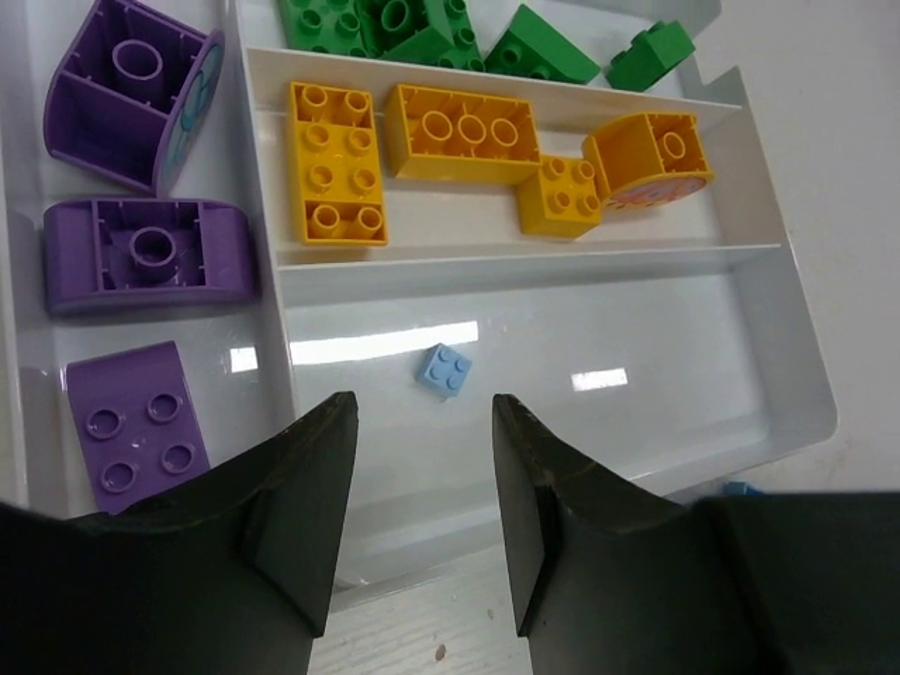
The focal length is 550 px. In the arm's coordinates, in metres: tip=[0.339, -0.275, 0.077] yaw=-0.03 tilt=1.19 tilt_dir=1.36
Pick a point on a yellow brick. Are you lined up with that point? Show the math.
Yellow brick: at (557, 200)
Where the gripper would land if lowered straight down: (368, 430)
Error right in the image ≈ 0.076 m
Error up in the image ≈ 0.101 m
Image right, in the arm's axes = (cos(yaw), sin(yaw)) = (cos(-0.03), sin(-0.03)) = (1.000, -0.030)
Image up, in the arm's axes = (-sin(yaw), cos(yaw)) = (0.030, 1.000)
Move = error right × image right + error up × image up = 0.076 × (1.000, -0.030) + 0.101 × (0.030, 1.000) = (0.079, 0.099) m
Target = tip + move = (0.339, -0.275) + (0.079, 0.099) = (0.418, -0.176) m
Length of the move = √(0.079² + 0.099²) = 0.127 m
Lined up (within 0.02 m)? 0.127 ≥ 0.02, so no
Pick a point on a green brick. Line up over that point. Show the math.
Green brick: at (661, 48)
Where the gripper would land if lowered straight down: (368, 430)
Error right in the image ≈ 0.135 m
Error up in the image ≈ 0.193 m
Image right, in the arm's axes = (cos(yaw), sin(yaw)) = (cos(-0.03), sin(-0.03)) = (1.000, -0.030)
Image up, in the arm's axes = (-sin(yaw), cos(yaw)) = (0.030, 1.000)
Move = error right × image right + error up × image up = 0.135 × (1.000, -0.030) + 0.193 × (0.030, 1.000) = (0.141, 0.189) m
Target = tip + move = (0.339, -0.275) + (0.141, 0.189) = (0.480, -0.086) m
Length of the move = √(0.141² + 0.189²) = 0.236 m
Lined up to begin with (within 0.02 m)? 0.236 ≥ 0.02, so no
